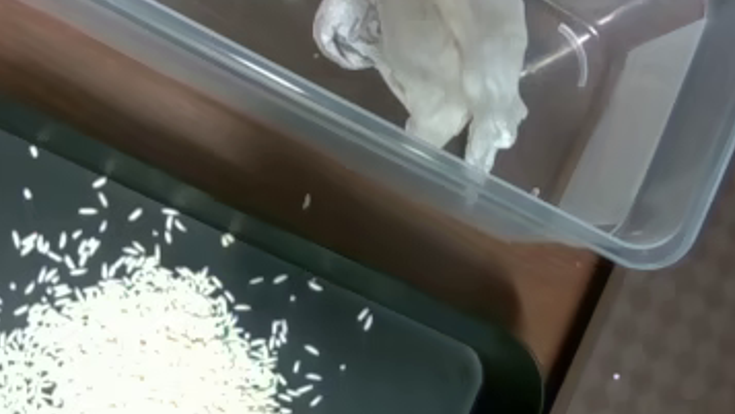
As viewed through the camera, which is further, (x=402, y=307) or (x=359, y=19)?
(x=402, y=307)

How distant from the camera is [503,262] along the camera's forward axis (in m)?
0.308

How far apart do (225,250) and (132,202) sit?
43 millimetres

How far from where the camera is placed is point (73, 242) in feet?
0.880

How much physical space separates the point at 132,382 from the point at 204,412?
0.105 ft

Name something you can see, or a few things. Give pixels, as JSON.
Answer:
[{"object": "clear tub", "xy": [676, 182]}]

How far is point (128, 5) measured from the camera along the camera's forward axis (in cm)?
20.3

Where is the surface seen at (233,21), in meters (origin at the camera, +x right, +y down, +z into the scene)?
(-0.058, -0.079, 0.291)

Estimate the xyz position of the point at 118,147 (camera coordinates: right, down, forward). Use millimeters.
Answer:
(-105, -25, 279)

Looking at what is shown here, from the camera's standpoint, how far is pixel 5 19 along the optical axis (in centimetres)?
27.5

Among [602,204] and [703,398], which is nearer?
[602,204]

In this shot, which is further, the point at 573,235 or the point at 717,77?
the point at 717,77

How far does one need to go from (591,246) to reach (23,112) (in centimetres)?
21.6

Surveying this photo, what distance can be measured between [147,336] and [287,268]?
6.4 cm

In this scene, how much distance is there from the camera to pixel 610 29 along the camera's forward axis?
31.6 cm

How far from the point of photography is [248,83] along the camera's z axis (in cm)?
21.4

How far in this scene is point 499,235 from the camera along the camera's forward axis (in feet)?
1.009

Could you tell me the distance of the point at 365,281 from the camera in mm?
286
